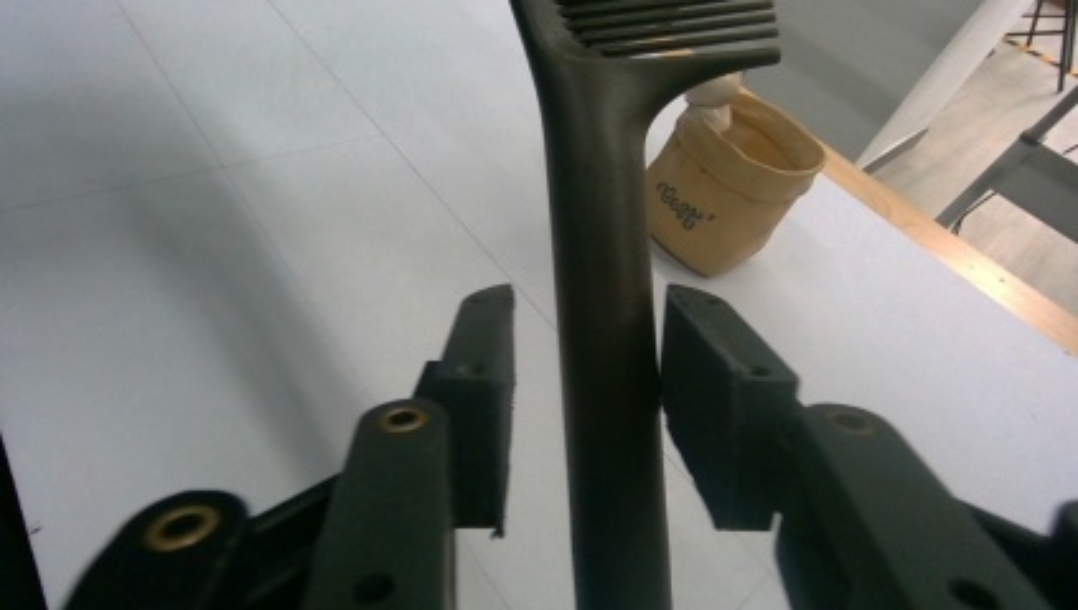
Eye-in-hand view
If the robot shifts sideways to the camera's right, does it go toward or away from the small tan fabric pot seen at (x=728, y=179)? Toward
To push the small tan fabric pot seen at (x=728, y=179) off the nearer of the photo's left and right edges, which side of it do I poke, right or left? Left
